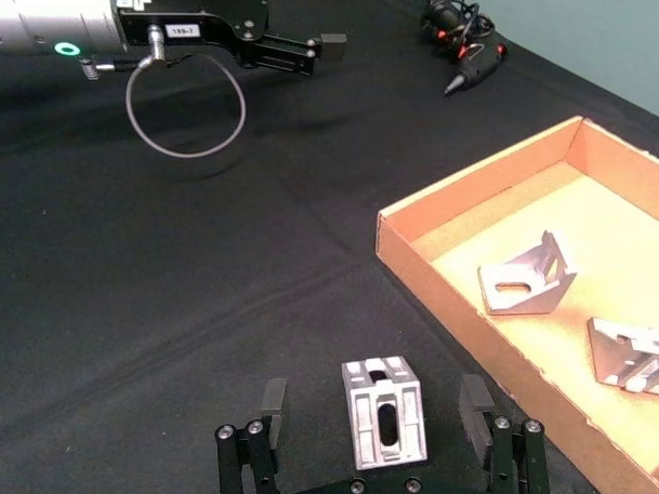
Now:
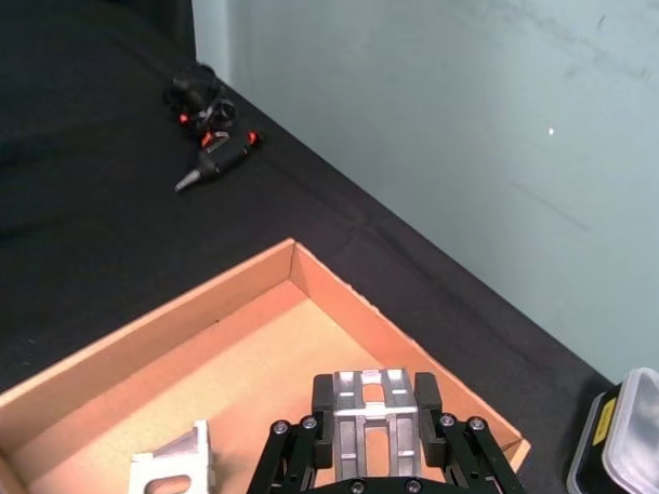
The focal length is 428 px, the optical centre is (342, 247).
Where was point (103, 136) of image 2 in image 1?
[371, 57]
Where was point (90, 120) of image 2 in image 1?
[356, 46]
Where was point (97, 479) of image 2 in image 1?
[453, 279]
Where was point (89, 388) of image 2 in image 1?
[434, 217]
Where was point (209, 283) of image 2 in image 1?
[518, 145]
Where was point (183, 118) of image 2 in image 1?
[441, 34]
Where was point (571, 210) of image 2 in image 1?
out of view
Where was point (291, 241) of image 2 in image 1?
[578, 118]
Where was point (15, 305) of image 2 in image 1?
[352, 168]
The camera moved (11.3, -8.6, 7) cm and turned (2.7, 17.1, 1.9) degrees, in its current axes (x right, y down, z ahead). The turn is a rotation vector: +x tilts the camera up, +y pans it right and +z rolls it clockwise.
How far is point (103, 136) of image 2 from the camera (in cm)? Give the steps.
Match in image 1: (371, 57)
Lens distortion: small
Without the rotation = (371, 57) rotated by (-2.7, -17.1, -1.9) degrees = (236, 77)
Parallax in x = 236 - 103 = 133 px
Pixels from centre = 236 - 342 = -106 px
Depth = (focal length · move right - pixels from centre · move ahead) / parallax = (428 · 11.3 - (-106) · 7) / 133 = (4836.4 - (-742)) / 133 = 5578.4 / 133 = 41.9 cm
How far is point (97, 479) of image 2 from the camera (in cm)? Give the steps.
Match in image 1: (453, 279)
Lens distortion: small
Without the rotation = (453, 279) rotated by (-2.7, -17.1, -1.9) degrees = (324, 297)
Parallax in x = 324 - 97 = 227 px
Pixels from centre = 324 - 342 = -18 px
Depth = (focal length · move right - pixels from centre · move ahead) / parallax = (428 · 11.3 - (-18) · 7) / 227 = (4836.4 - (-126)) / 227 = 4962.4 / 227 = 21.9 cm
